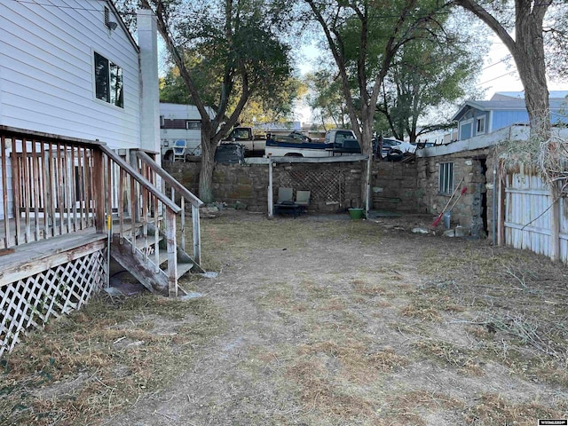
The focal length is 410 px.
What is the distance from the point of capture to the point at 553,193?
5461mm

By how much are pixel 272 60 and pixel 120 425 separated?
12.1 m

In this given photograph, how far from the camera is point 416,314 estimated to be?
3.87m

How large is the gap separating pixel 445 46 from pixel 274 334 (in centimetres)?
1222

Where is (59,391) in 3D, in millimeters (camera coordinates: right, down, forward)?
(-1368, 1092, 2486)

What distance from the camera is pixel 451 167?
991cm

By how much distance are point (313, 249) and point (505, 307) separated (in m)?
3.79

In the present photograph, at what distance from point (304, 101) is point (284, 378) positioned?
1352 inches

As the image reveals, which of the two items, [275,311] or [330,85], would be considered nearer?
[275,311]

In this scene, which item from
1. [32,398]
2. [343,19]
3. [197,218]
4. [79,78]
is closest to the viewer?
[32,398]

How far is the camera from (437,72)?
645 inches

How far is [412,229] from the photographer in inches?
372

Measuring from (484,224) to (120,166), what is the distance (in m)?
7.29

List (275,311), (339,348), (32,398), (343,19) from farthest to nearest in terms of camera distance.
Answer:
1. (343,19)
2. (275,311)
3. (339,348)
4. (32,398)

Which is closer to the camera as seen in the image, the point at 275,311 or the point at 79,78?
the point at 275,311

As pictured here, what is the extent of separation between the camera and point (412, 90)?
1978 cm

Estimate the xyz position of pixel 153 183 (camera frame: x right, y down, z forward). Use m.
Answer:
(-1.77, -0.40, 5.50)

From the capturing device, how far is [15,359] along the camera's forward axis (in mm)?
2834

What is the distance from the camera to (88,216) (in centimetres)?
431

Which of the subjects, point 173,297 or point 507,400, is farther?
point 173,297

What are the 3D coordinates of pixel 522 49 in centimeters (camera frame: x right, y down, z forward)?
(460, -316, 786)

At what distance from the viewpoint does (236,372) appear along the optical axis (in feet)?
9.14

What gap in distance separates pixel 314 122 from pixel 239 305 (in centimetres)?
3595
